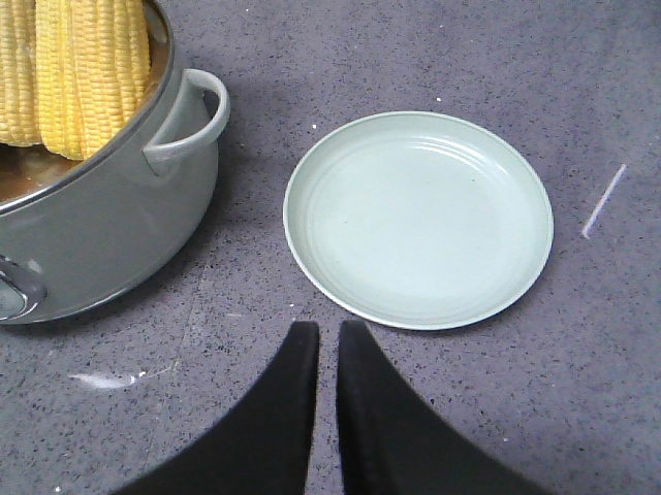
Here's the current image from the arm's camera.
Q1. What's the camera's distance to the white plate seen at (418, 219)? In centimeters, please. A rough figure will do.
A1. Estimated at 40 cm.

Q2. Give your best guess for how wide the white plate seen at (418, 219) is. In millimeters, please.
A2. Probably around 195 mm.

